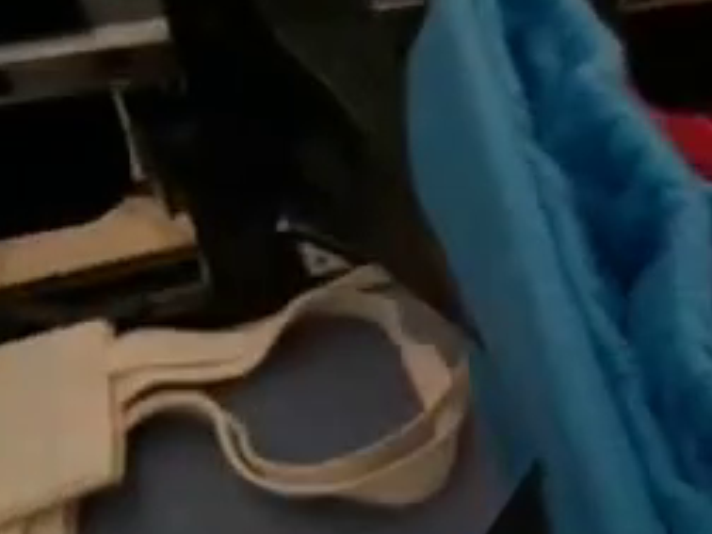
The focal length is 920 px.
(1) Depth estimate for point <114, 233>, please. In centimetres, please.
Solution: It's roughly 66.7 cm from the lens.
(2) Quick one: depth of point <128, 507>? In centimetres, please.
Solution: That's 49.6 cm.
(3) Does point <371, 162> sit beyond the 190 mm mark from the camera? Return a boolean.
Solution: false
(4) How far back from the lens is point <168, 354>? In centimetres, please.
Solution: It's about 54.4 cm away.
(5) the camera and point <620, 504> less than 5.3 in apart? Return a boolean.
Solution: true
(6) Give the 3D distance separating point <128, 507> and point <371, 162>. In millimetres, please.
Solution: My estimate is 402 mm.
